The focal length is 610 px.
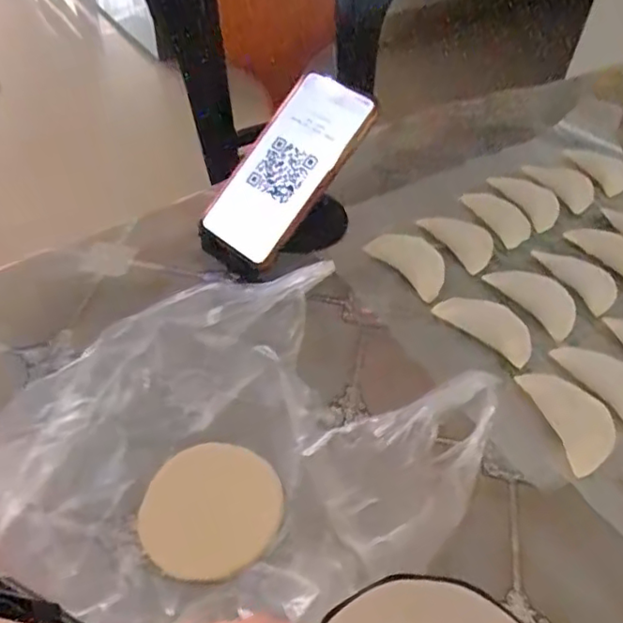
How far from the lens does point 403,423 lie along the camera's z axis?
0.315 m

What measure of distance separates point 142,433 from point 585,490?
0.903ft

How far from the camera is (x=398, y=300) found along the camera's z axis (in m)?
0.477

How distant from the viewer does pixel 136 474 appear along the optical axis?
1.183 ft

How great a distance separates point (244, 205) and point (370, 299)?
5.03 inches

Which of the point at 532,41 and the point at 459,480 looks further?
the point at 532,41

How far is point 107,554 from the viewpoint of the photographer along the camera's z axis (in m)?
0.332

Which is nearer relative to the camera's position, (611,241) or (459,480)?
(459,480)

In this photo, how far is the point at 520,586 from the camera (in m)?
0.335

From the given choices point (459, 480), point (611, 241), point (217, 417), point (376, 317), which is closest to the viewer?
point (459, 480)

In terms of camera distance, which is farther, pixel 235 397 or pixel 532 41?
pixel 532 41

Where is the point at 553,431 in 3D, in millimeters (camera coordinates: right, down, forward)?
(157, 78, 394)

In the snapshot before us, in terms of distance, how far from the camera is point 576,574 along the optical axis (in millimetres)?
343

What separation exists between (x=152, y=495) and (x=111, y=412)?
0.206 feet

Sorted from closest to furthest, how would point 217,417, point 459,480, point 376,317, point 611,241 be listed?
point 459,480, point 217,417, point 376,317, point 611,241

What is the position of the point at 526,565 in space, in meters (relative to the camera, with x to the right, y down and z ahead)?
(0.122, 0.144, 0.344)

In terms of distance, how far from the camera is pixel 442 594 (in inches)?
10.70

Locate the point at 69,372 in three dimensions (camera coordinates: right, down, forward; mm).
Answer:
(-152, 39, 383)

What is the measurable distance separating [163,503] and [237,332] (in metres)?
0.120

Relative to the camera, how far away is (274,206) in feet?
1.588

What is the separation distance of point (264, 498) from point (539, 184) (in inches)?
16.35

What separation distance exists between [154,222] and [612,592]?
41.7 cm

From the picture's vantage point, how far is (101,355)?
0.398m
